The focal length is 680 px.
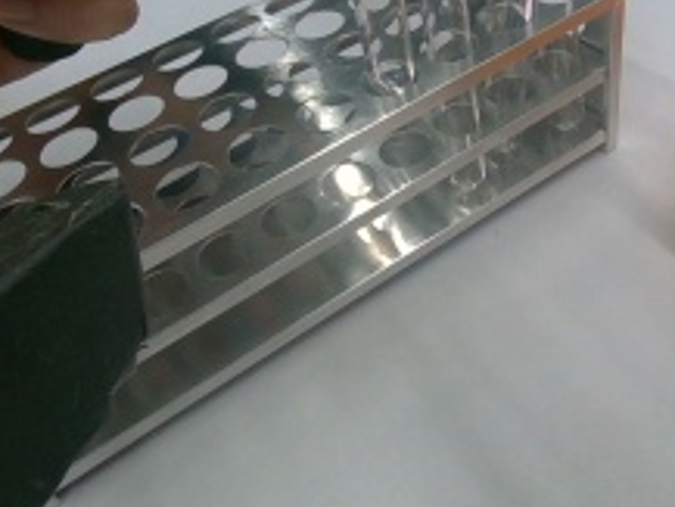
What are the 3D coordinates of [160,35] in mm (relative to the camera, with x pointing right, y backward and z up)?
(-105, -413, 131)

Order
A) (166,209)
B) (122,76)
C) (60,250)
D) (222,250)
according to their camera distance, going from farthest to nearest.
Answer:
(122,76)
(222,250)
(166,209)
(60,250)

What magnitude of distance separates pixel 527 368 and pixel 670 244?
0.072 metres

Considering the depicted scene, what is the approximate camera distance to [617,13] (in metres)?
0.220

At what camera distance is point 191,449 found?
227mm

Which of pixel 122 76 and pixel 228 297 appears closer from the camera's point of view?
pixel 228 297

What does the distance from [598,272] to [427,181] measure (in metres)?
0.069

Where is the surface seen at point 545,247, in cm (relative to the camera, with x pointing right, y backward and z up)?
(7.7, -24.2, 0.2)

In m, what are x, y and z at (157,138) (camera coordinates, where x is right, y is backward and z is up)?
(-0.056, -0.220, 0.037)

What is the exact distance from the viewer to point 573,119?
254mm

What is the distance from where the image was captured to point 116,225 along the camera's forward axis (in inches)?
3.27

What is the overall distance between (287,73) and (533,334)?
119 millimetres

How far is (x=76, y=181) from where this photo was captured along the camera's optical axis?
0.214 metres

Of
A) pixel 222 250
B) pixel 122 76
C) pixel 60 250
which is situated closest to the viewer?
pixel 60 250

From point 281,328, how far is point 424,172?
71 millimetres

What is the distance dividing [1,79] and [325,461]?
0.166m

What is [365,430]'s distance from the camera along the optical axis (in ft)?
0.706

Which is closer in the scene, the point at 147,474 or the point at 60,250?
the point at 60,250

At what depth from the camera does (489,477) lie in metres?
0.195

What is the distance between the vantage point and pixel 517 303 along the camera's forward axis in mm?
230

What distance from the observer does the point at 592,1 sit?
21.1 centimetres

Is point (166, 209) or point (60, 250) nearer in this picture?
point (60, 250)

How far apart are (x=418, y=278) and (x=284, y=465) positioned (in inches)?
3.09
